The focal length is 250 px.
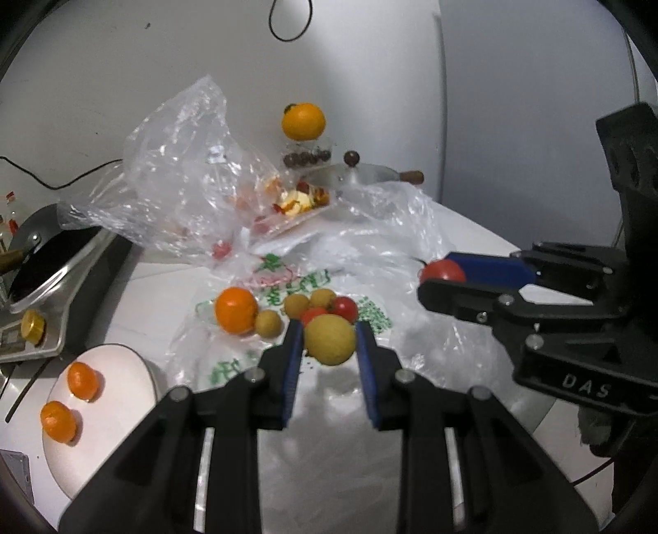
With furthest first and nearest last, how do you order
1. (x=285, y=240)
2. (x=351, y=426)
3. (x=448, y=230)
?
1. (x=448, y=230)
2. (x=285, y=240)
3. (x=351, y=426)

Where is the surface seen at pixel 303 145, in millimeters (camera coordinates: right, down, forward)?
(-53, -268, 517)

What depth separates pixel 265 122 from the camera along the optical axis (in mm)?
542

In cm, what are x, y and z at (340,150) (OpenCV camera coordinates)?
(3.8, -32.6, 66.2)

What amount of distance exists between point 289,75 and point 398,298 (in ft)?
1.94

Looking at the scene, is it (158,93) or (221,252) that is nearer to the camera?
(221,252)

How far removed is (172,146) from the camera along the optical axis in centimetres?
26.1

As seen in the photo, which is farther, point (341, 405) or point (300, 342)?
point (341, 405)

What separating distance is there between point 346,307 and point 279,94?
56.5 centimetres

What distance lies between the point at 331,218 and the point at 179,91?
521 mm

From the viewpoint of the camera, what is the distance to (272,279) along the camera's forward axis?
27.8 cm

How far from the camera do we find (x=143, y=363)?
163 mm

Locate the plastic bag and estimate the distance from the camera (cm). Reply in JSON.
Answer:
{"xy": [370, 255], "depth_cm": 28.7}

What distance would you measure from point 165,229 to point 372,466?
0.39 meters

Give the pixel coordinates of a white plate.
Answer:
[119, 382]

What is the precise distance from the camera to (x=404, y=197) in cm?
26.6

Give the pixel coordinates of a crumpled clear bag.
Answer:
(185, 173)

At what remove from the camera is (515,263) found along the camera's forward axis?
0.369 ft

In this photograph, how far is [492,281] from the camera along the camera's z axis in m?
0.12

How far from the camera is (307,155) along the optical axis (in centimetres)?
52.5

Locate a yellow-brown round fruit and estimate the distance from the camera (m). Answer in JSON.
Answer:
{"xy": [330, 339], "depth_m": 0.112}
